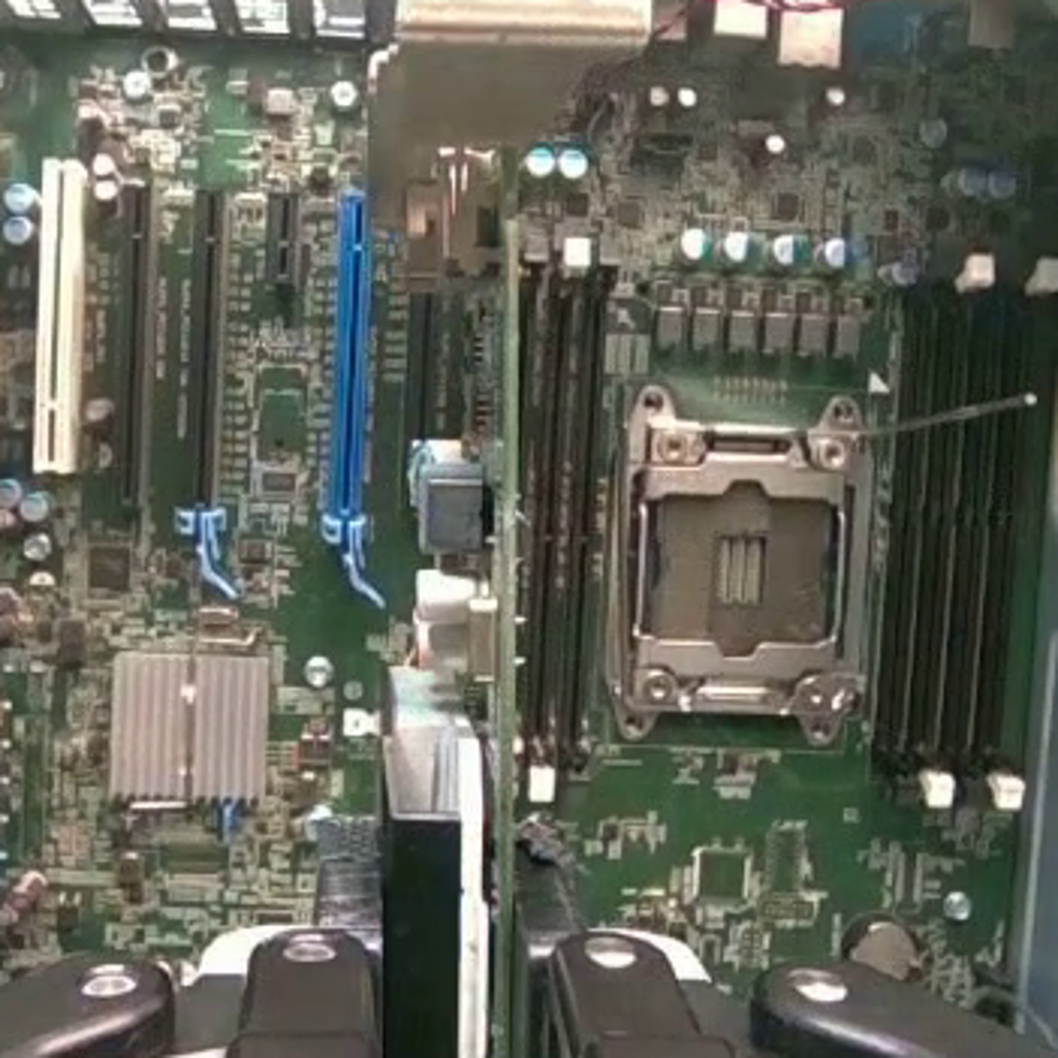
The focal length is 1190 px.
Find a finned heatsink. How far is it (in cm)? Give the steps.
Location: (188, 724)
Endpoints: (113, 724), (263, 724)
Size in pixels = 263 - 113 = 150 px
True size: about 4.3 cm
Depth = focal length * true size / size in pixels = 1190 * 4.3 / 150 = 34.1 cm
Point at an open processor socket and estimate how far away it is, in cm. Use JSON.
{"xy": [736, 553], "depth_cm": 34.5}
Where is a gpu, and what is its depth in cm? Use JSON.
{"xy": [435, 842], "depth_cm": 12.3}
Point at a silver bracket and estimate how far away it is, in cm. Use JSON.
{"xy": [477, 28], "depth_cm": 11.0}
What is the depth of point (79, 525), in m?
0.341
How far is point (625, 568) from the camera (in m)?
0.341
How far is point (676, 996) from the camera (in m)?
0.101
